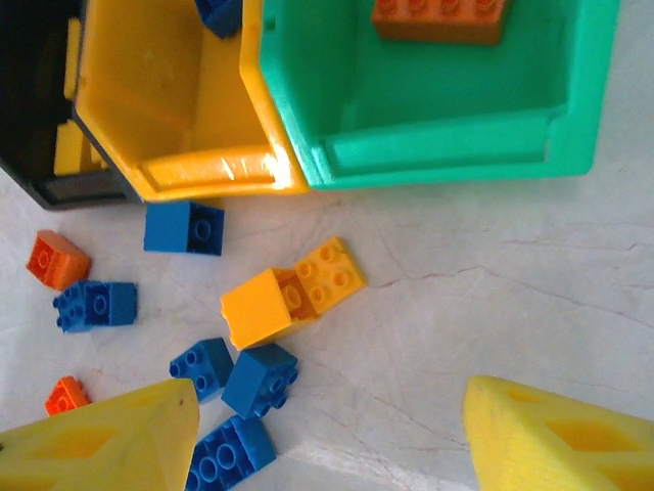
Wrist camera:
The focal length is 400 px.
To group a napkin with the black container at x=35, y=106, which side of the photo, left or right, should it be placed on?
A. right
B. left
Answer: B. left
In a vertically flipped version of this photo, is the yellow container at x=165, y=104 on the left or right?
A. left
B. right
Answer: A. left
